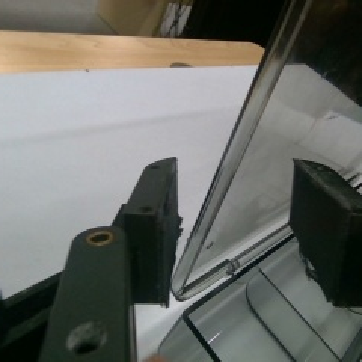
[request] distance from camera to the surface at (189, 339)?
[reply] 113 mm
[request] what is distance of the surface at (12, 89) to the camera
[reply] 235 mm
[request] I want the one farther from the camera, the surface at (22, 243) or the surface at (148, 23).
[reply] The surface at (148, 23)
